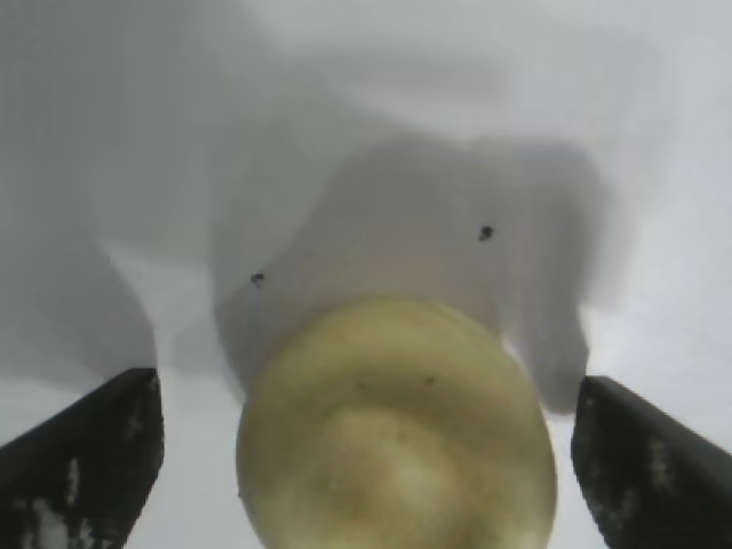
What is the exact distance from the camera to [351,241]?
10.8 cm

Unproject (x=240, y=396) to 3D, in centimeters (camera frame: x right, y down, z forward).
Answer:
(-2.6, 2.7, 11.9)

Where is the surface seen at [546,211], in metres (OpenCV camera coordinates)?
(0.032, -0.009, 0.107)

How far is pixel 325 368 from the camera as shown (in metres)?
0.10

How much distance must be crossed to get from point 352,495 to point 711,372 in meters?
0.08

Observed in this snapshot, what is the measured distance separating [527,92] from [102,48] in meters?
0.07

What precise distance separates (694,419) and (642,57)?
0.244ft

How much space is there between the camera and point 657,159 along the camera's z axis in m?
0.10

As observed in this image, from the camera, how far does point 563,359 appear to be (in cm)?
11.8

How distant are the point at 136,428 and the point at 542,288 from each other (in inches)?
3.14

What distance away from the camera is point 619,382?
4.70 inches

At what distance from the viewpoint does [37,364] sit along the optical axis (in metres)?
0.12

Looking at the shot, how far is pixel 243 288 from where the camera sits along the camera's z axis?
111 millimetres

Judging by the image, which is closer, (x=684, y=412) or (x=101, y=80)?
(x=101, y=80)

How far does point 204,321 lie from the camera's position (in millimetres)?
113

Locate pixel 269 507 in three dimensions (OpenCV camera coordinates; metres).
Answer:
(-0.016, 0.040, 0.097)

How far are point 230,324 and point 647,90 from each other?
8.6cm

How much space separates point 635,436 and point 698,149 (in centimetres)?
5.1

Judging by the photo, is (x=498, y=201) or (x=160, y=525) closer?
(x=498, y=201)

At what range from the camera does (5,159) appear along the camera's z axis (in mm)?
102
